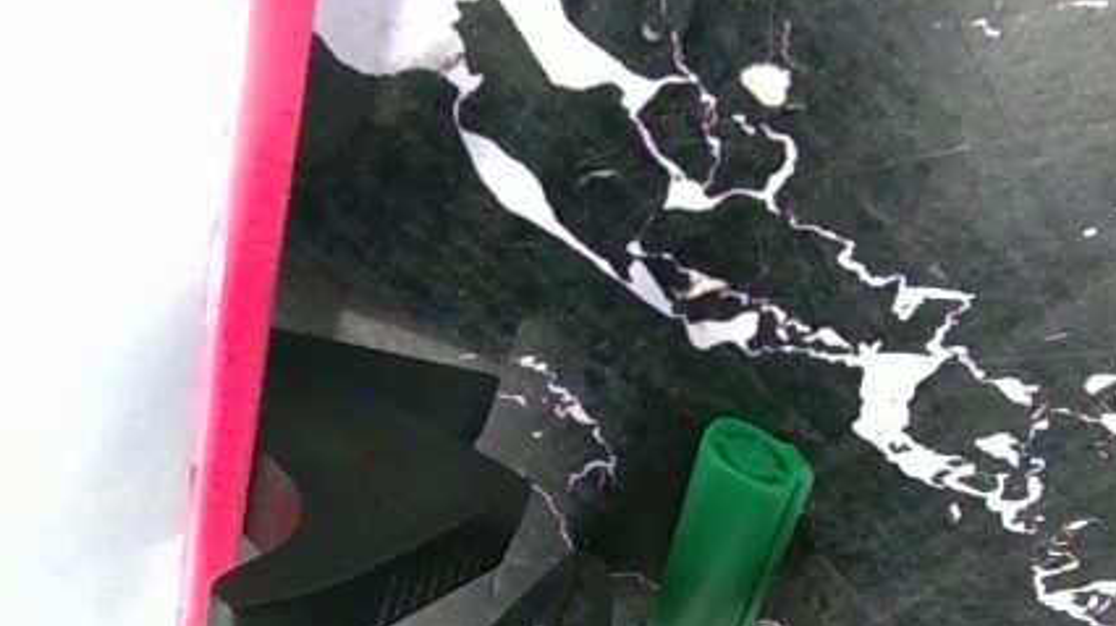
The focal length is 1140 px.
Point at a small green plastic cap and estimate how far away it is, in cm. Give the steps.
Location: (724, 551)
Edges: (670, 546), (772, 580)
Size in the image = sqrt((772 - 670)**2 + (580 - 546)**2) = 108 px
Real size ~ 1.3 cm
Depth = focal length * real size / size in the image = 1140 * 1.3 / 108 = 13.7 cm
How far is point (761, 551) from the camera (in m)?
0.131
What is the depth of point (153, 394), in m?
0.084
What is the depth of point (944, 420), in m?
0.132
